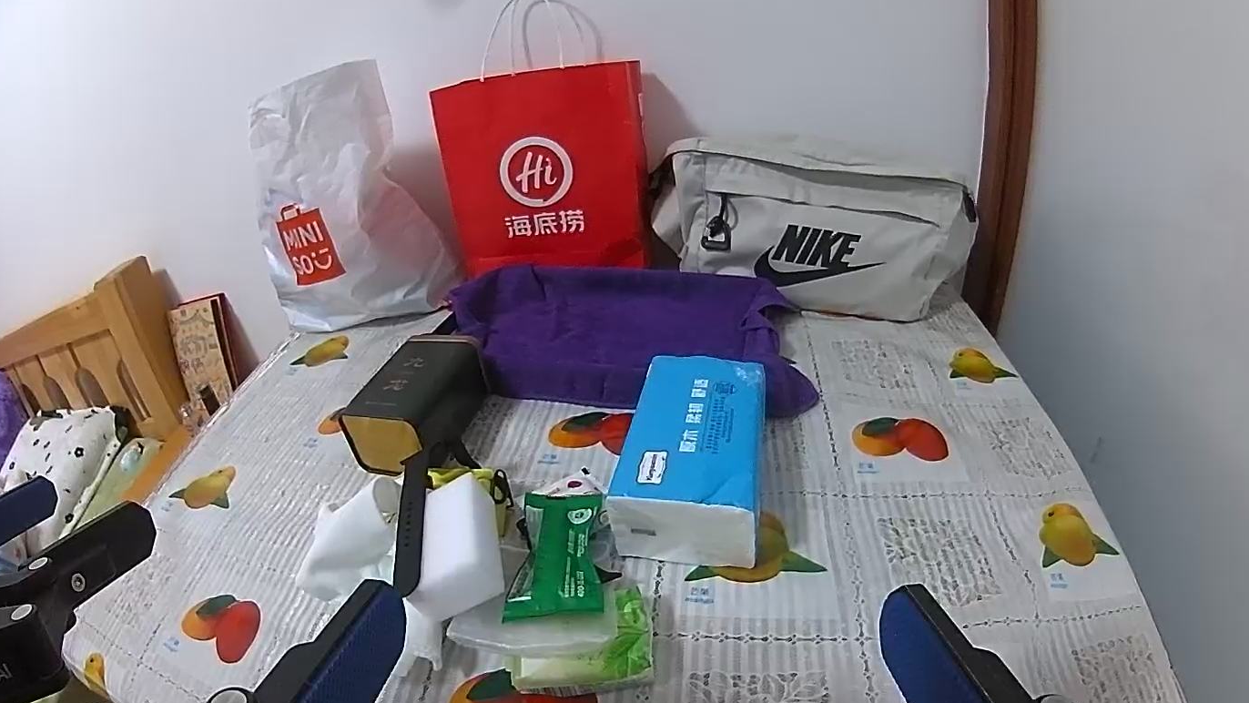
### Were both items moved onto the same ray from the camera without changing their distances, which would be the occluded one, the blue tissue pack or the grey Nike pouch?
the grey Nike pouch

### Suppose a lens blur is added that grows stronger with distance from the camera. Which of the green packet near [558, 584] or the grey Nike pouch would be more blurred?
the grey Nike pouch

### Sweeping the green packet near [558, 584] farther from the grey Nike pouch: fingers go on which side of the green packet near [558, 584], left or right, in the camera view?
right

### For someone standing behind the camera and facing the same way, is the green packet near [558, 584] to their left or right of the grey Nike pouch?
left

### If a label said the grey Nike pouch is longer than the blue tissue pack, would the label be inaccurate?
no

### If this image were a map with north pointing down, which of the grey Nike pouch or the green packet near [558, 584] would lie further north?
the green packet

